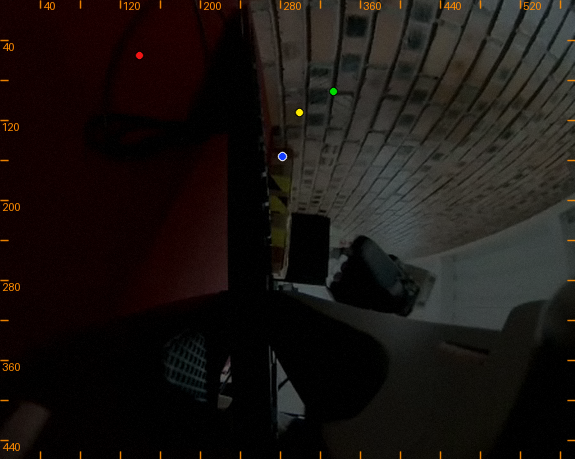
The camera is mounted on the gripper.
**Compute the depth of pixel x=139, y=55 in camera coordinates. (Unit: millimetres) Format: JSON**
{"result_mm": 64}

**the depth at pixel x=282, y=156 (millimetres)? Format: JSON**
{"result_mm": 590}

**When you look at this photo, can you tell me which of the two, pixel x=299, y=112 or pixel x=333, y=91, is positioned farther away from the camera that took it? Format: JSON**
{"result": "pixel x=299, y=112"}

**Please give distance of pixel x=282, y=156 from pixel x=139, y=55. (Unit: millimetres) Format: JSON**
{"result_mm": 547}

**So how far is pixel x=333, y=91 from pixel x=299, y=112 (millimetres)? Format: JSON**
{"result_mm": 106}

